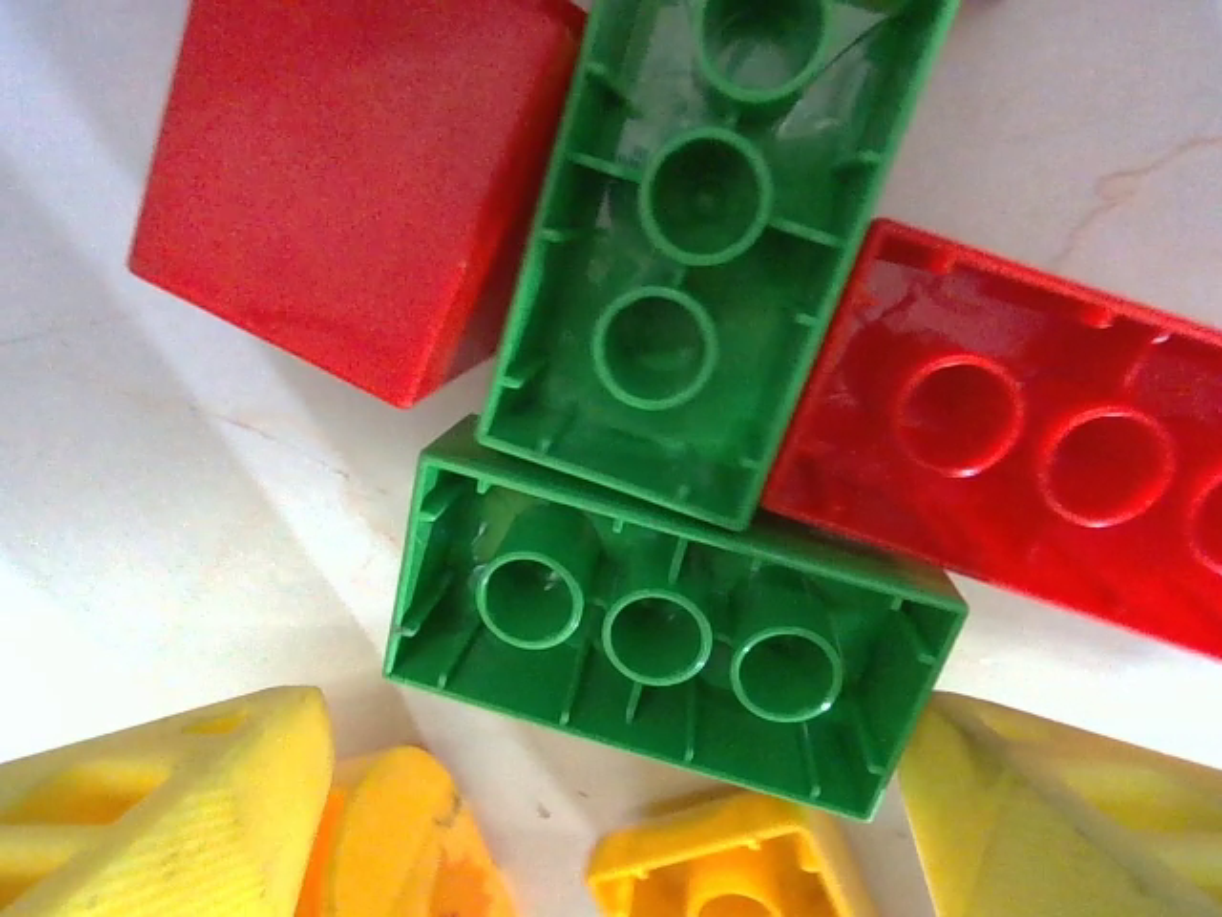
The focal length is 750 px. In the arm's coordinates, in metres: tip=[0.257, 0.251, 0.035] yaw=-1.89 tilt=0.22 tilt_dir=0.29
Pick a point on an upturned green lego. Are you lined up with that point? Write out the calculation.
Upturned green lego: pixel (669, 627)
Where the gripper would land: (618, 726)
Offset right in the picture ≈ 0.006 m
Offset up in the picture ≈ 0.011 m
Picture right, in the arm's axes = (cos(yaw), sin(yaw)) = (cos(-1.89), sin(-1.89)) = (-0.314, -0.949)
Picture up, in the arm's axes = (-sin(yaw), cos(yaw)) = (0.949, -0.314)
Move = offset right × picture right + offset up × picture up = 0.006 × (-0.314, -0.949) + 0.011 × (0.949, -0.314) = (0.009, -0.009) m
New position = tip + move = (0.257, 0.251) + (0.009, -0.009) = (0.266, 0.242) m
Distance to move = √(0.009² + (-0.009)²) = 0.013 m
Lined up (within 0.02 m)? 0.013 < 0.02, so yes
